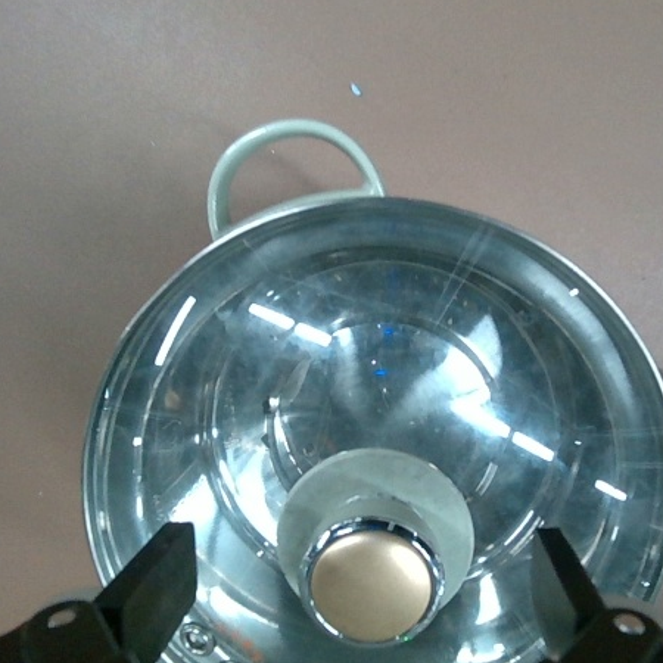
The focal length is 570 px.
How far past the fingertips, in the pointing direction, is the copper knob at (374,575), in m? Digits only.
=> 0.014
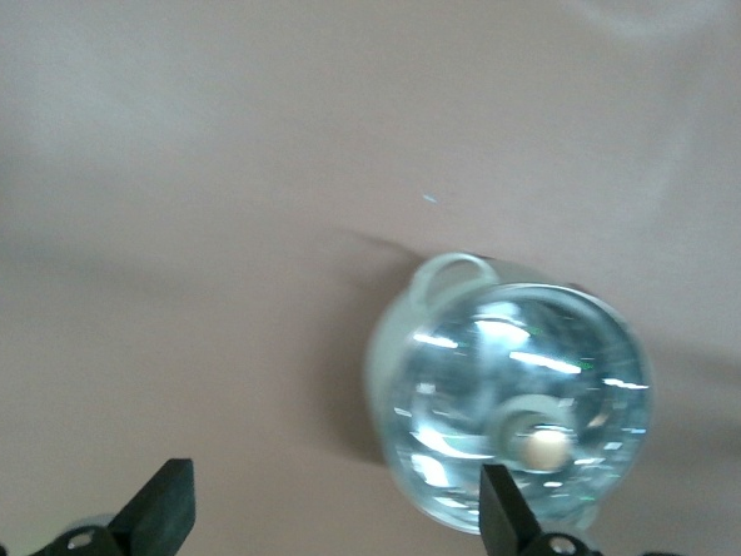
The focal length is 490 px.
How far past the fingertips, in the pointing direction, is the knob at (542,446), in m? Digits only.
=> 0.210
